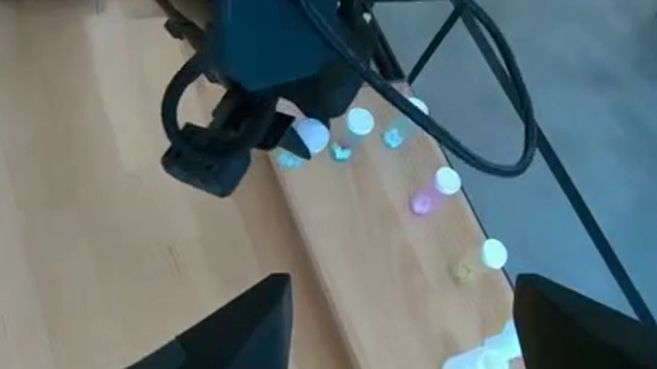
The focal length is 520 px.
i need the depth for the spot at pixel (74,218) 47.1 cm.
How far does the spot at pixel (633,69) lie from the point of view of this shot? 251.2 cm.
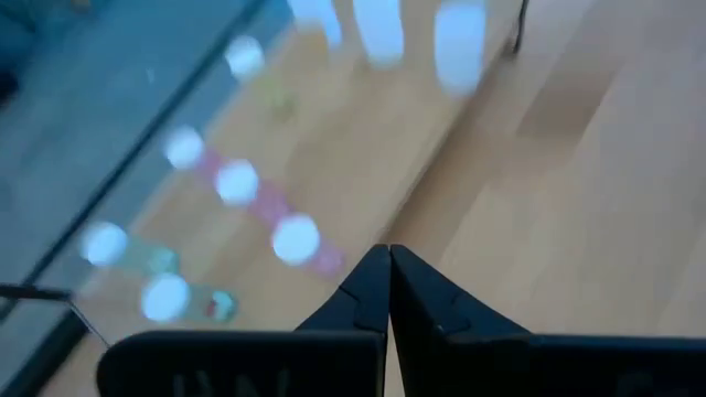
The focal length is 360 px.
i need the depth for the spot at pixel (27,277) 151.5 cm.
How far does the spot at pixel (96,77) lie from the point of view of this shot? 192.7 cm.
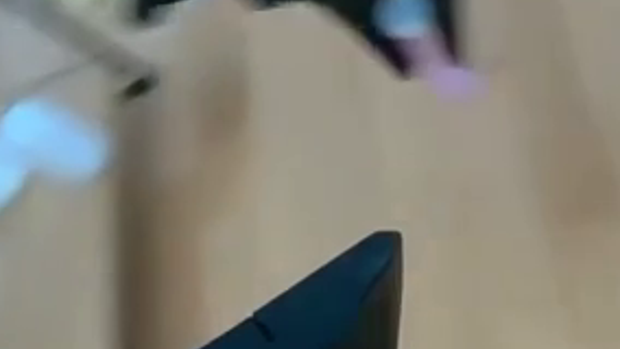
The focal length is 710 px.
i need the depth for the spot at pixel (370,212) 46.8 cm.
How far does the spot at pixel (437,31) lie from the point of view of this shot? 30.7 cm.
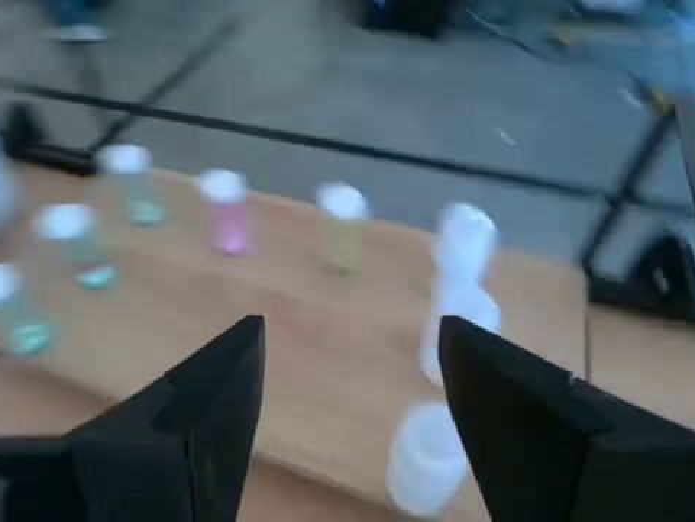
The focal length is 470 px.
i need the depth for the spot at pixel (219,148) 193.4 cm.
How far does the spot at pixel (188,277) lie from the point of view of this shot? 32.8 cm.
